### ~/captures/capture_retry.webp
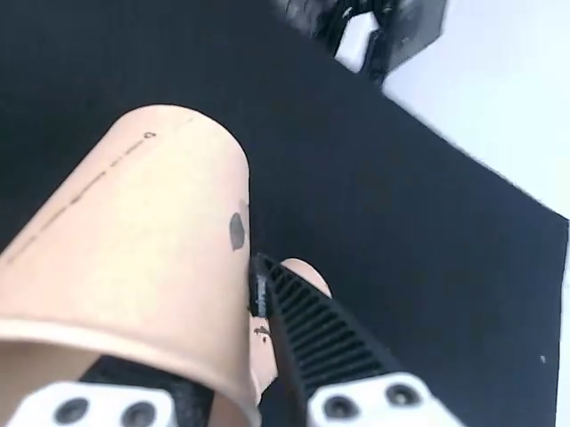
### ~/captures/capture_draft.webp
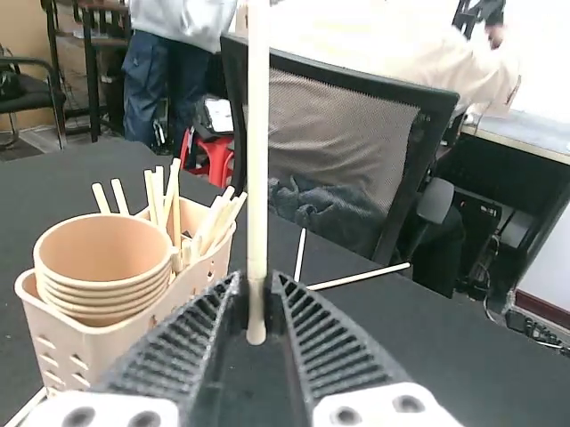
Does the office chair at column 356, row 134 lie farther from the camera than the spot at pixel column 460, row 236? no
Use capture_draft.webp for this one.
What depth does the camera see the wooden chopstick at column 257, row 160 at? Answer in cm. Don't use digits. thirteen centimetres
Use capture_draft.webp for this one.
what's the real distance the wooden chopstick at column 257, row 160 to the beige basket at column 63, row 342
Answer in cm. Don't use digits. eighteen centimetres
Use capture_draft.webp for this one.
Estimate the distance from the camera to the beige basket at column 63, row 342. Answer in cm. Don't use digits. twenty-three centimetres
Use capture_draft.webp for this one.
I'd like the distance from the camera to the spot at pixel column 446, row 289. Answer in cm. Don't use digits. one hundred twenty-six centimetres
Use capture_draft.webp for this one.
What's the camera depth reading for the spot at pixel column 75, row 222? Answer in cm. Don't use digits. twenty-six centimetres
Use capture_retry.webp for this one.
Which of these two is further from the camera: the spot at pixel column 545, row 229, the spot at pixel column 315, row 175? the spot at pixel column 545, row 229
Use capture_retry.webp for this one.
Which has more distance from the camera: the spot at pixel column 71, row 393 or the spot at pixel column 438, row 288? the spot at pixel column 438, row 288
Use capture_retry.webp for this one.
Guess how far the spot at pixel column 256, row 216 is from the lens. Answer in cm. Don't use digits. thirty-three centimetres
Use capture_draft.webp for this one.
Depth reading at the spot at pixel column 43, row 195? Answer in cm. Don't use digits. fifty-nine centimetres
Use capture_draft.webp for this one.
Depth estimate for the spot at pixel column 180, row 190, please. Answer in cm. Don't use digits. sixty-eight centimetres
